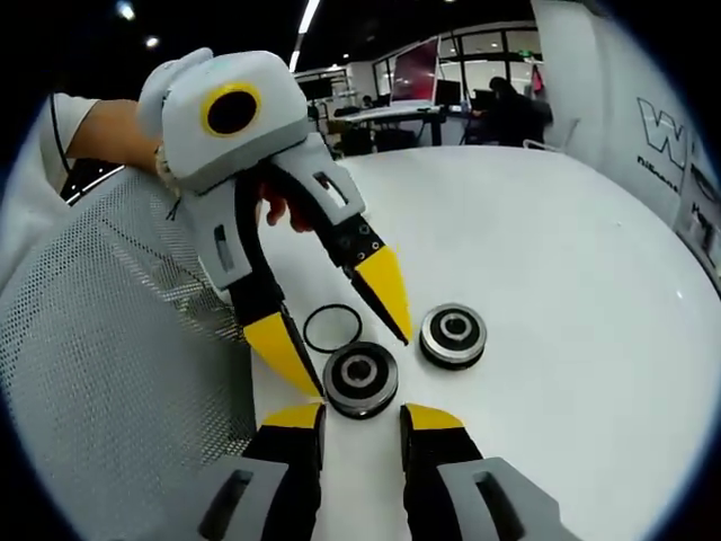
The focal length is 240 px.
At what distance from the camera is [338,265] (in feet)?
0.397

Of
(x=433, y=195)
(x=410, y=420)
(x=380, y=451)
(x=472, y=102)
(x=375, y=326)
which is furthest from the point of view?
(x=472, y=102)

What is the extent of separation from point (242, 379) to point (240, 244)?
0.110 meters

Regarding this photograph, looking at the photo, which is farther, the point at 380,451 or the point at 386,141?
the point at 386,141

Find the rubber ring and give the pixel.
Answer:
(306, 329)

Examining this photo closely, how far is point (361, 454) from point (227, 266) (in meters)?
0.121

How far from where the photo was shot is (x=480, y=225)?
9.61 inches

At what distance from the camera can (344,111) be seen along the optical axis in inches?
26.14

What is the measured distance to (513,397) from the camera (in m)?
0.113

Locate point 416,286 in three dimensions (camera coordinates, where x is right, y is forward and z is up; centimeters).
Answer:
(4.3, 18.9, 0.0)

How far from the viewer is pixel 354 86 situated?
332.6 cm

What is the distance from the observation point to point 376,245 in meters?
0.117

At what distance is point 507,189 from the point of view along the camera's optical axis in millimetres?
319

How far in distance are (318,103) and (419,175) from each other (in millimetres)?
3378

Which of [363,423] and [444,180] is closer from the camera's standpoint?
[363,423]

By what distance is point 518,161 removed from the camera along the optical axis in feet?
1.514

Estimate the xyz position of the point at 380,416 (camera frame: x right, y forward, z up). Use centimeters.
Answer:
(0.9, 12.1, -7.4)
